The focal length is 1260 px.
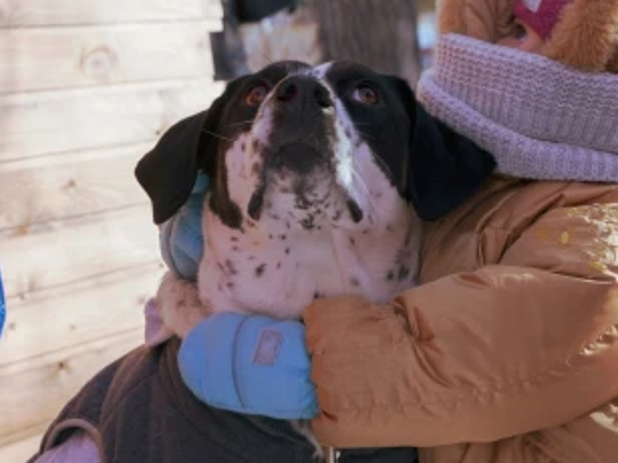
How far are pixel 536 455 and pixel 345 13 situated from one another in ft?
17.6

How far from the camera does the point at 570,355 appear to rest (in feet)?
6.27

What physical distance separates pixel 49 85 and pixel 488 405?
69.7 inches

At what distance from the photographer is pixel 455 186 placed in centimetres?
215

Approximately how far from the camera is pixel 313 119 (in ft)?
6.91

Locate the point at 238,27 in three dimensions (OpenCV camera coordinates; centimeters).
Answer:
(-37, -108, 668)

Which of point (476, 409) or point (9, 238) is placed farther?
point (9, 238)

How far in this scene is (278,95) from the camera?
213 cm

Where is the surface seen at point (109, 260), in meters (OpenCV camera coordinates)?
(-0.54, 0.08, 3.46)

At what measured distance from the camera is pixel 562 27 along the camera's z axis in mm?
2128

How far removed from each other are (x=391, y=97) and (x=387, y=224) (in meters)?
0.23

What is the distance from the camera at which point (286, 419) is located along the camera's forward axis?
6.71 ft

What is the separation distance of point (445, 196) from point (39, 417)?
1624 millimetres

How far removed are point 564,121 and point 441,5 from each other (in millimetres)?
423

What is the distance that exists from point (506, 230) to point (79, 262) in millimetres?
1600

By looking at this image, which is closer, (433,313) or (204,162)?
(433,313)

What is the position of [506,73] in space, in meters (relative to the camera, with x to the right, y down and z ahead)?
(0.34, -0.28, 2.18)

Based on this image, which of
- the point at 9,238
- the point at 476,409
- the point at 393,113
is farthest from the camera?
the point at 9,238

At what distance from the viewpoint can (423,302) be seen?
1.94 m

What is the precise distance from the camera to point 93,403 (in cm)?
231

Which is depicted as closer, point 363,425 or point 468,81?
point 363,425

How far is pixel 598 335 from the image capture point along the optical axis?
6.36 feet

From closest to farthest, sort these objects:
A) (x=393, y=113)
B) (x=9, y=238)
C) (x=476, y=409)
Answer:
(x=476, y=409) < (x=393, y=113) < (x=9, y=238)
